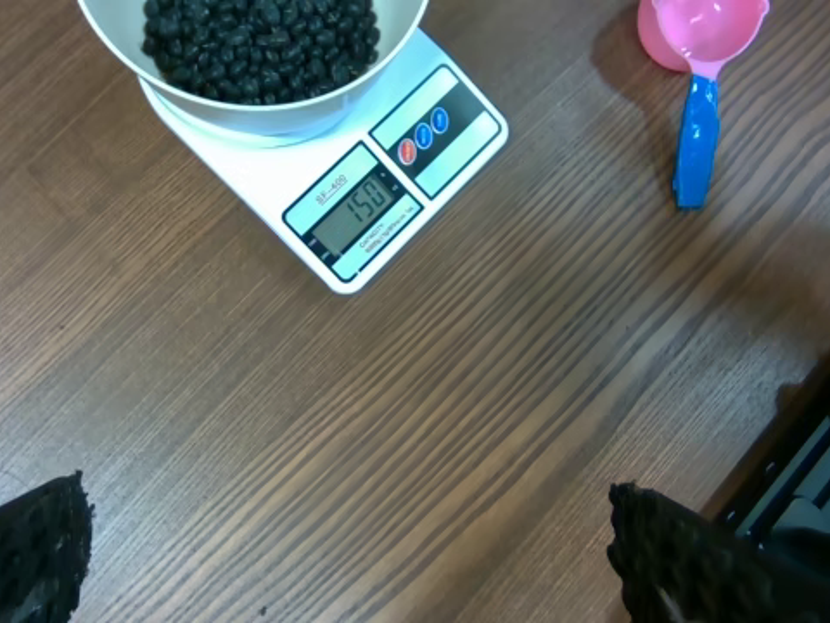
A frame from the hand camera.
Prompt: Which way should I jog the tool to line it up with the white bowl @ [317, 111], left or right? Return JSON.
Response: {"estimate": "left"}

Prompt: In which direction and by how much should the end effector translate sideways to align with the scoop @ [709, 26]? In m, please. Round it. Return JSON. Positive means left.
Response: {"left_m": -0.22}

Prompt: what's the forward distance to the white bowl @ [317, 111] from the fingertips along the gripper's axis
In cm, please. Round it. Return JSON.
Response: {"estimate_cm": 21}

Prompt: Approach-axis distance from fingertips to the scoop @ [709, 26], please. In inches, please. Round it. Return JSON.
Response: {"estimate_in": 13}

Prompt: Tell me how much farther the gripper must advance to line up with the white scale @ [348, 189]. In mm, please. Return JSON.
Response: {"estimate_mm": 255}

